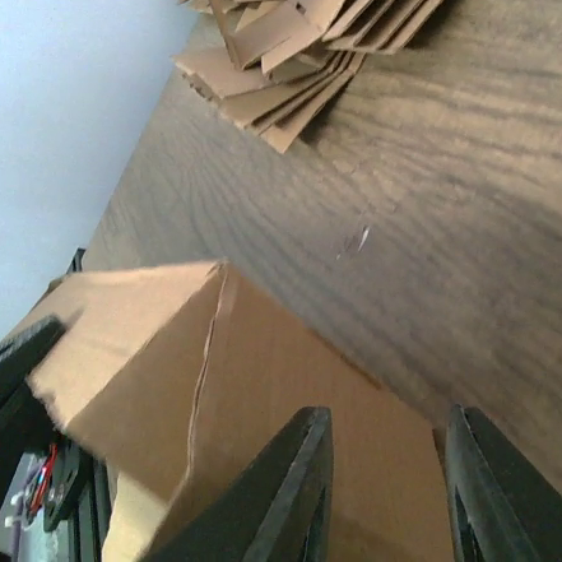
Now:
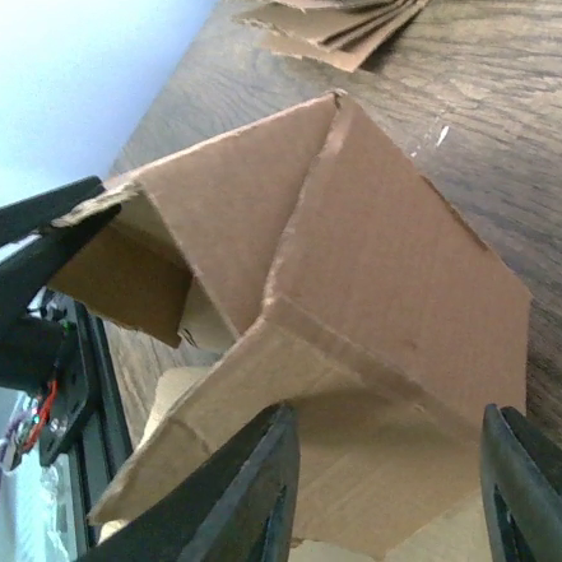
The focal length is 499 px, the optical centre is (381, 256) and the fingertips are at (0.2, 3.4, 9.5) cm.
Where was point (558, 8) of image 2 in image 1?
[473, 98]
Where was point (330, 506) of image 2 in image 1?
out of view
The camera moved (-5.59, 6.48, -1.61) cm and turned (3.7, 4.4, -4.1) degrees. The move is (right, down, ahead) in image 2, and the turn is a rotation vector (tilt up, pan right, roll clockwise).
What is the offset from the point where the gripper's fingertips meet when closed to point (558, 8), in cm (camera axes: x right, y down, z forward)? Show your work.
In image 1: (473, 98)
Lens distortion: small
Corrected for the turn = (473, 98) rotated by (-3.7, -4.4, 4.1) degrees = (442, 140)
Shift in y = 140 - 8 = 132 px
Pixels from centre = 140 - 256 = -116 px
Depth = (focal length * move down - pixels from centre * move ahead) / shift = (499 * 6.48 - (-116) * (-1.61)) / 132 = (3233.52 - 186.76) / 132 = 3046.76 / 132 = 23.1 cm
Right of the camera ≈ 8.3 cm
Down from the camera ≈ -11.7 cm
From the fingertips = (right, down, depth) - fingertips = (8.3, -11.7, 23.1) - (0.2, 3.4, 9.5) = (8.1, -15.1, 13.6) cm
Is that point where the fingertips would close? no
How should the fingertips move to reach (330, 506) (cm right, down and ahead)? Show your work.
In image 1: out of view, so can't triangulate
Estimated depth ≈ 11.9 cm
Right of the camera = (x - centre x) * depth / focal length = (330 - 381) * 11.9 / 499 = -1.2 cm
Down from the camera = (y - centre y) * depth / focal length = (506 - 256) * 11.9 / 499 = 6.0 cm
From the fingertips = (right, down, depth) - fingertips = (-1.2, 6.0, 11.9) - (0.2, 3.4, 9.5) = (-1.4, 2.6, 2.4) cm
Is that point where the fingertips would close? no
